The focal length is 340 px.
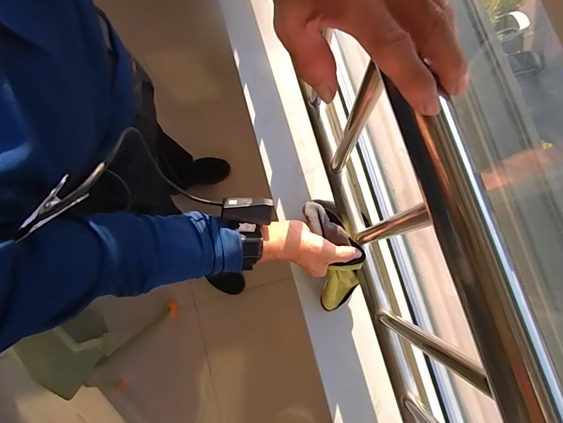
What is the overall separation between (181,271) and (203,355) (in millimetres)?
1082

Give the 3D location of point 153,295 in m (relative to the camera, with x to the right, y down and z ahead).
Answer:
(-0.521, 0.342, 1.399)

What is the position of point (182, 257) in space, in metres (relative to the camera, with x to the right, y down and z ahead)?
(-0.122, 0.057, 0.426)

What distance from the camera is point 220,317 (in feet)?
4.64

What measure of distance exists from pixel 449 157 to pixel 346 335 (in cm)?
48.5

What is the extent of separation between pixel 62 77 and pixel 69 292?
174 millimetres

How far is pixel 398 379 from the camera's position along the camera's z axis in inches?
21.29

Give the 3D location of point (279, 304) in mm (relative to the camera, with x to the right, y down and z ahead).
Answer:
(-9, 389, 1440)

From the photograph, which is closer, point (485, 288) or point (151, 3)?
point (485, 288)

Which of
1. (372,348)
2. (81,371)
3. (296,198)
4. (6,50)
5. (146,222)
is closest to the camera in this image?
(6,50)

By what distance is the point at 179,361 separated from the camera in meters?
1.36

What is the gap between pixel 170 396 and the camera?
1.34 meters

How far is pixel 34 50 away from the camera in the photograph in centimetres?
22.5

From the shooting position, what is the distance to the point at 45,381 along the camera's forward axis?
109.3 centimetres

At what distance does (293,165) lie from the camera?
700 millimetres

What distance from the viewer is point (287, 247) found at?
48.9 centimetres

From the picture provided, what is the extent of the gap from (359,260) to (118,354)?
41.78 inches

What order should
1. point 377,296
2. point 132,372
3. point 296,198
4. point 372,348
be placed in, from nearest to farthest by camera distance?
point 377,296 → point 372,348 → point 296,198 → point 132,372

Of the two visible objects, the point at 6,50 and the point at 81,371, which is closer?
the point at 6,50

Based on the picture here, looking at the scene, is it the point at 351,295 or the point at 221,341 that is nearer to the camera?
the point at 351,295

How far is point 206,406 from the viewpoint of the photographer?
52.37 inches

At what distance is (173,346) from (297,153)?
40.97 inches

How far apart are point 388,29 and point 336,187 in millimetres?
414
